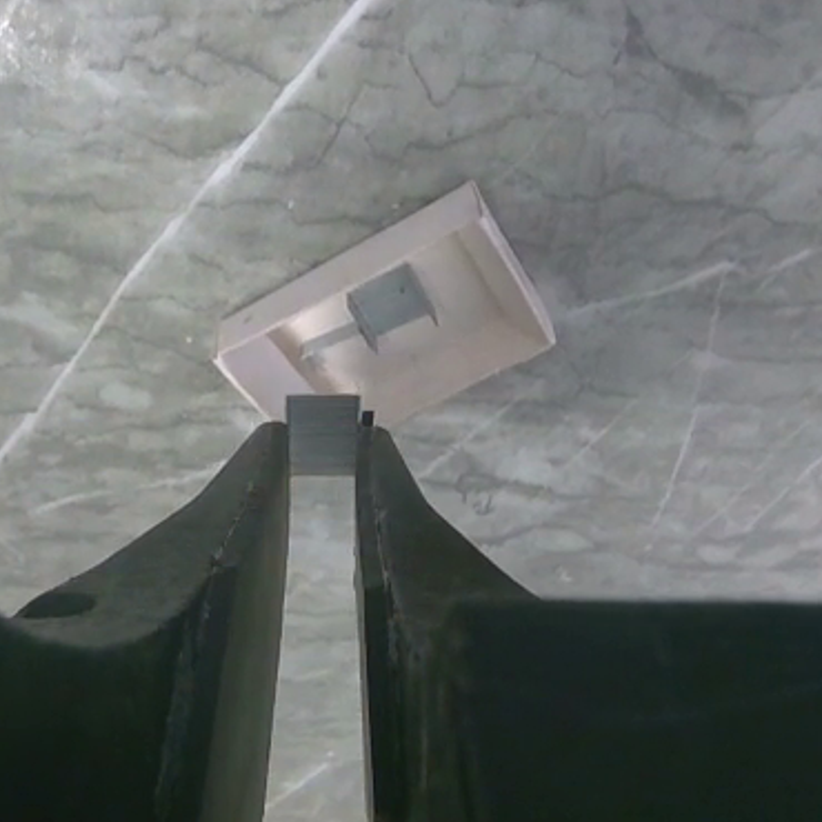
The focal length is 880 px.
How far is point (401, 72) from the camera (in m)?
0.14
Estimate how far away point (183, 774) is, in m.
0.06
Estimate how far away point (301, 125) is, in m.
0.14
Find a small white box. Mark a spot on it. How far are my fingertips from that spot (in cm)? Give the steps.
Where the fingertips would meet: at (322, 446), depth ≈ 14.9 cm
Small white box: at (487, 329), depth ≈ 16.7 cm
Forward = object depth - fingertip depth = 16.7 - 14.9 = 1.8 cm
Right of the fingertips ≈ 3.1 cm
Down from the fingertips ≈ -2.0 cm
Distance = sqrt(forward^2 + right^2 + down^2) = sqrt(1.8^2 + 3.1^2 + (-2.0)^2) = 4.1 cm
